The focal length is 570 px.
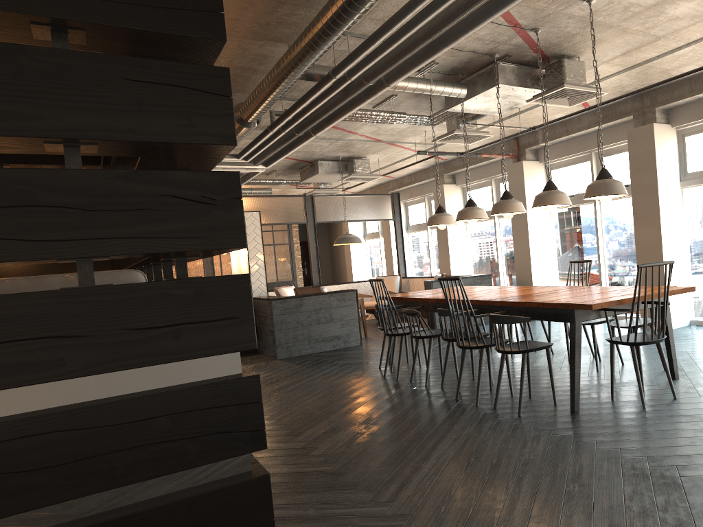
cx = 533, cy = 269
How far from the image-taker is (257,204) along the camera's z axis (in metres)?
11.4

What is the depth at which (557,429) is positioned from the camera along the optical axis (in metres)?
3.77

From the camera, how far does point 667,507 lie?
255cm

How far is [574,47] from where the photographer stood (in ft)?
18.0

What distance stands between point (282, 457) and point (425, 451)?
0.95 m

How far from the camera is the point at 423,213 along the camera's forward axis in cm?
1361

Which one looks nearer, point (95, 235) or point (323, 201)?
point (95, 235)

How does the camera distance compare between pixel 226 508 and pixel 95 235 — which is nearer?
pixel 95 235

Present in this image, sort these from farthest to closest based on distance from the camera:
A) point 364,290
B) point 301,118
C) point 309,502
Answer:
point 364,290 > point 301,118 > point 309,502

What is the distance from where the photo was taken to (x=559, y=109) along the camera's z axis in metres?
7.95

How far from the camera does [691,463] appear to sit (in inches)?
119

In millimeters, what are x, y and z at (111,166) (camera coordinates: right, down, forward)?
(-3112, -760, 4218)

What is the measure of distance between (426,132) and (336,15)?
5041 mm

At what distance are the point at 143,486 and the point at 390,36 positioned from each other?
10.3 ft

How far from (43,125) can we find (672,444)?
3160 mm

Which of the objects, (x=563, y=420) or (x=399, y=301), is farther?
(x=399, y=301)

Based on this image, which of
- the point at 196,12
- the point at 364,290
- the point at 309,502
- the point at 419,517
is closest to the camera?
the point at 196,12

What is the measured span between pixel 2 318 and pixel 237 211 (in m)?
0.74

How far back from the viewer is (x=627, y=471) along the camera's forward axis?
298cm

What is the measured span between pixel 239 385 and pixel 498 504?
130cm

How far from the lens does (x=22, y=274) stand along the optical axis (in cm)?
563

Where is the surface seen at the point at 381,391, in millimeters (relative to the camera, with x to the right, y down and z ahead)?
(-1397, 1132, 5289)

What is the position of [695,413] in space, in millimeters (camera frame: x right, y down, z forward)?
(1100, 974, 3855)
